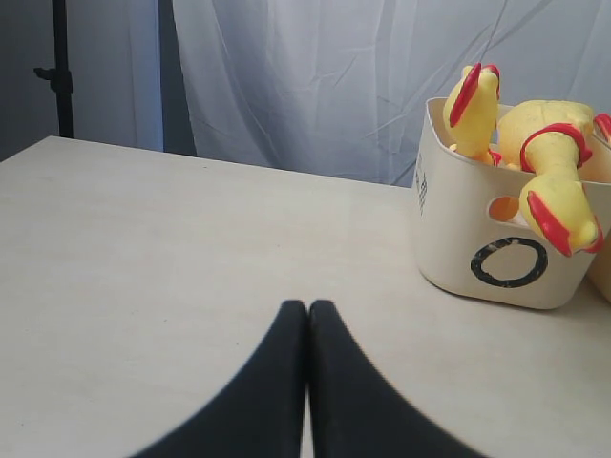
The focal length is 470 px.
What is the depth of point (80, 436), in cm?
29.7
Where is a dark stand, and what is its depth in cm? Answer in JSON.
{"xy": [60, 76], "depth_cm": 76.3}
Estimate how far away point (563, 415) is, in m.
0.355
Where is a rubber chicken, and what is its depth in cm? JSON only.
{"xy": [472, 104], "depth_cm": 33.3}
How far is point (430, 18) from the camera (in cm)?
71.8
